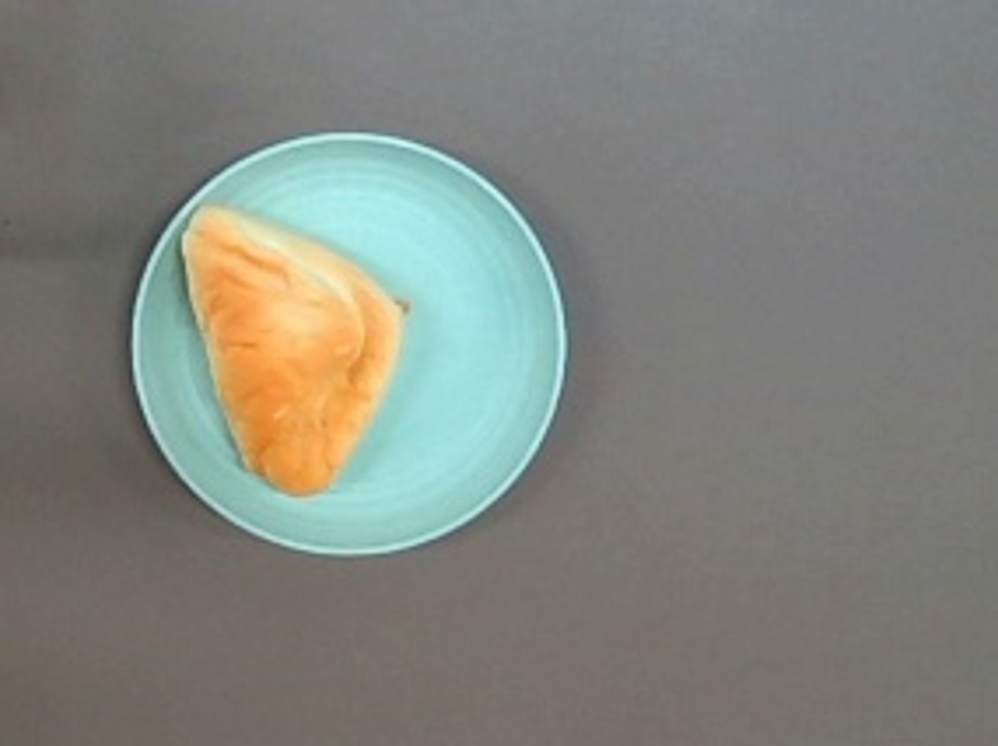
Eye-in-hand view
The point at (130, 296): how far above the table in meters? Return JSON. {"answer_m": 0.000}
